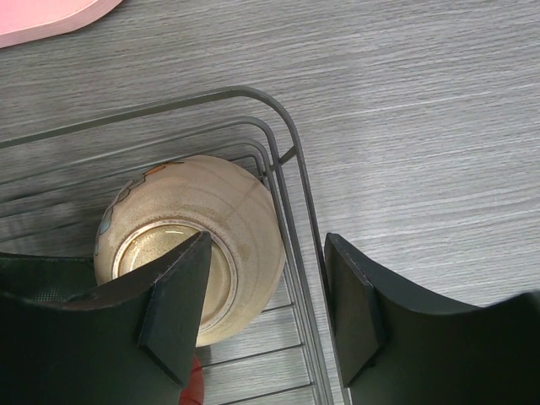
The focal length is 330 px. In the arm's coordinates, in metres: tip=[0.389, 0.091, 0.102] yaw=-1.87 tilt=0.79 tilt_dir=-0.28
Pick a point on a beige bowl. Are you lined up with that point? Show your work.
Beige bowl: pixel (245, 211)
Where the gripper would land if it went straight down: (266, 236)
Offset right in the image ≈ -0.010 m
Offset up in the image ≈ 0.013 m
Image right, in the arm's axes = (cos(yaw), sin(yaw)) = (cos(-1.87), sin(-1.87)) = (-0.295, -0.956)
Image up, in the arm's axes = (-sin(yaw), cos(yaw)) = (0.956, -0.295)
Move = offset right · image right + offset up · image up = -0.010 · (-0.295, -0.956) + 0.013 · (0.956, -0.295) = (0.015, 0.006) m
Goal = tip + move = (0.389, 0.091) + (0.015, 0.006) = (0.404, 0.097) m
Length of the move = √(0.015² + 0.006²) = 0.016 m
Lined up (within 0.02 m)? 0.016 < 0.02, so yes
